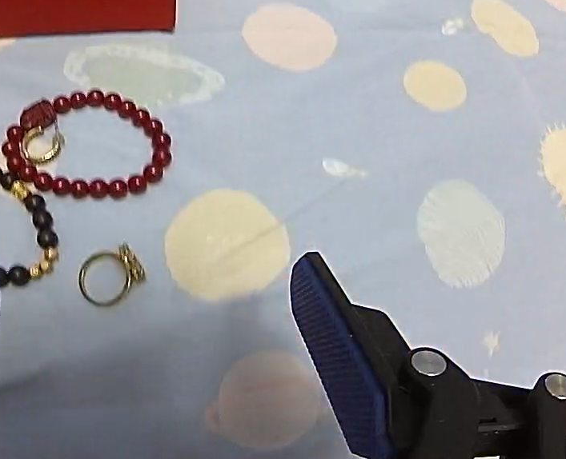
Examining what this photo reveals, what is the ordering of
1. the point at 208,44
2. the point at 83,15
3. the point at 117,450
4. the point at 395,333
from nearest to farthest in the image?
the point at 395,333 < the point at 117,450 < the point at 83,15 < the point at 208,44

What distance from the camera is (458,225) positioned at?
0.208 m

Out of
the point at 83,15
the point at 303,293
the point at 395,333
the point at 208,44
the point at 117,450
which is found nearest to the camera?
the point at 395,333

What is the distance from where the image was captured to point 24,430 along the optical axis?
5.59 inches

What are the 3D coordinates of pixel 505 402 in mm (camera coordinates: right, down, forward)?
(46, 35, 88)

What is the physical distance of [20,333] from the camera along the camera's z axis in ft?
0.508

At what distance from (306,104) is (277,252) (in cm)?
7.3

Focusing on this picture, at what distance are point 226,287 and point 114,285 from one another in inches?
1.58

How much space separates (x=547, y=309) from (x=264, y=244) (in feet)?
0.438

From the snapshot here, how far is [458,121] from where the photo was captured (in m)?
0.233

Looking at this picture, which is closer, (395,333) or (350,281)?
(395,333)

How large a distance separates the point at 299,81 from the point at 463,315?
0.418ft

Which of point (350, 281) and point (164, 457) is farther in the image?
point (350, 281)

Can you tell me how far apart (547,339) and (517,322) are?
1.9 cm

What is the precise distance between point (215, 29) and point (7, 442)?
20.5 cm

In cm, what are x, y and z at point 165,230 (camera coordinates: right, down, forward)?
(-4.4, 0.1, 18.3)

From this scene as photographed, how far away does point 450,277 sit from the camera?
0.197m

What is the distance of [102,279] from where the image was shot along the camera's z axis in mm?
170

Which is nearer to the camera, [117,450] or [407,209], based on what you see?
[117,450]

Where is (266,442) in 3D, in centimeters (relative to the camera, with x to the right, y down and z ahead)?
(-0.1, 7.3, 15.9)

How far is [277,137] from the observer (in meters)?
0.209

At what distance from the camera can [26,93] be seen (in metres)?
0.194

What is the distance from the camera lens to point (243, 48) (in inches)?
8.95
